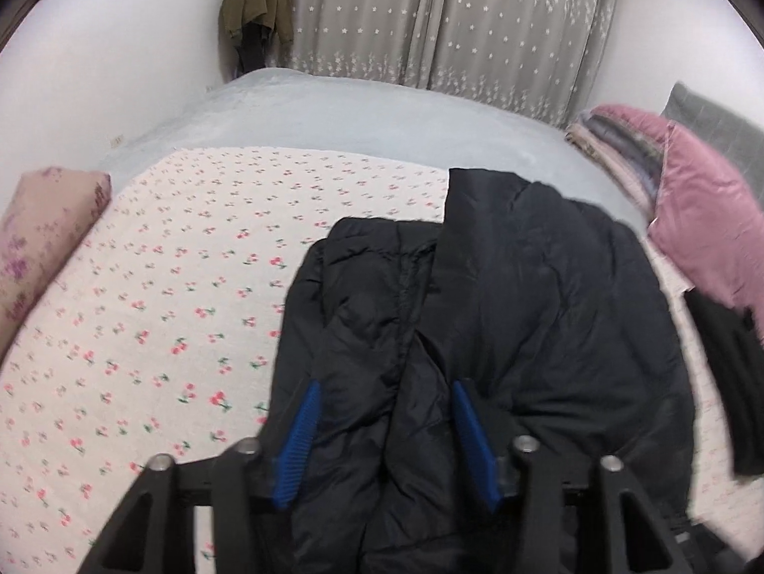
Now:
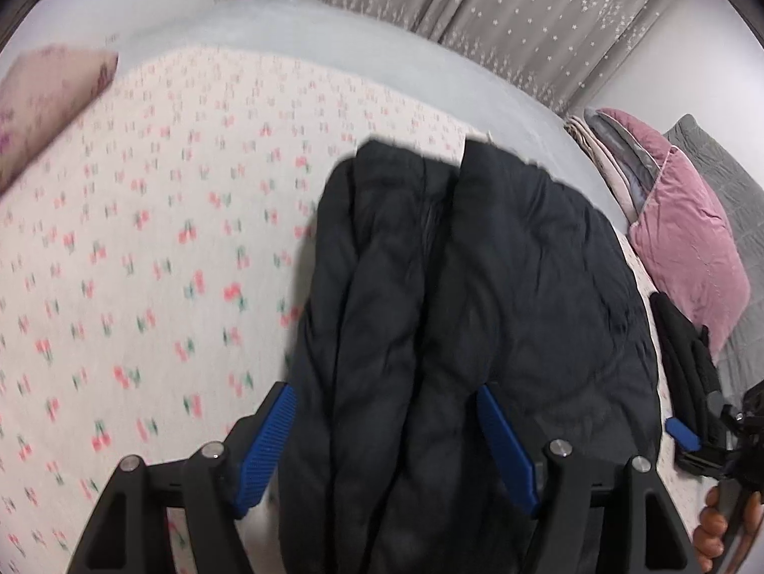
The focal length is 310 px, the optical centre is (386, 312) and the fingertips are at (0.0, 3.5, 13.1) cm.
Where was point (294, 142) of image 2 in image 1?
[271, 241]
